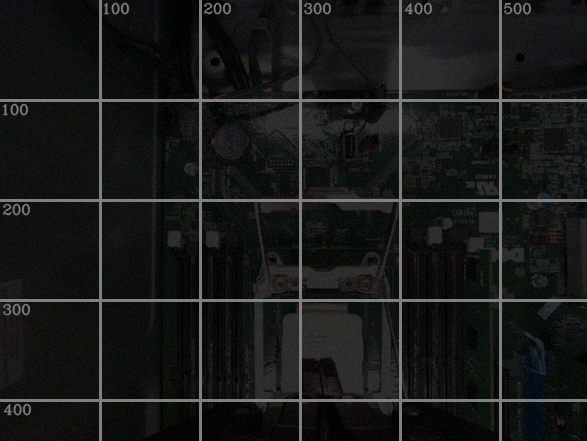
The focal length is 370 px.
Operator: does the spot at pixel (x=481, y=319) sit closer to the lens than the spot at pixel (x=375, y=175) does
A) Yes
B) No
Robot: A
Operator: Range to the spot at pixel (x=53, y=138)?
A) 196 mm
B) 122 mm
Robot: B
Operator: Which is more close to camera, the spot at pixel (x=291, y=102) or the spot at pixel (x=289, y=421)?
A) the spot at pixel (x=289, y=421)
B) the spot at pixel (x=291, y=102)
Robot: A
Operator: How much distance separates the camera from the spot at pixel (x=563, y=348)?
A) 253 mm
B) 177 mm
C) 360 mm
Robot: B
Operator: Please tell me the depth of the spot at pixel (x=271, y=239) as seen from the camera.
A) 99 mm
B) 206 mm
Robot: B
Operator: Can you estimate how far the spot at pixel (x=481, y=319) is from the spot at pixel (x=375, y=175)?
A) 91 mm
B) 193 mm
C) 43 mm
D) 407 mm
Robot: A
